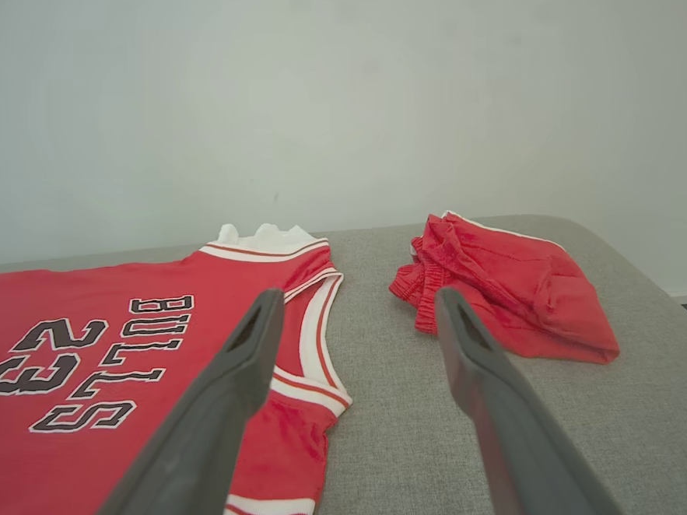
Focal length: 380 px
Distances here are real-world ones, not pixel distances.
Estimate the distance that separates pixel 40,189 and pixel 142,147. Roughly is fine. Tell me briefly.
Around 19 centimetres.

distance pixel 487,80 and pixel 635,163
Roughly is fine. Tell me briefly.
I'd say 30 centimetres.

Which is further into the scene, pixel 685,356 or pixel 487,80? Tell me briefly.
Pixel 487,80 lies farther out.

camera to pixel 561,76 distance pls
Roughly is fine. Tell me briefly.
Estimated at 53 centimetres.

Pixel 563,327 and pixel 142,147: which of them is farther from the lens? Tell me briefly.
Pixel 142,147, I'd say.

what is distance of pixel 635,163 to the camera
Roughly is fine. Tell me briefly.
59 centimetres or so.

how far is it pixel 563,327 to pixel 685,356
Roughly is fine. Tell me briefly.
Roughly 11 centimetres in a straight line.

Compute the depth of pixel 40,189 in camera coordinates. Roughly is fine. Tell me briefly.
Estimated at 63 centimetres.

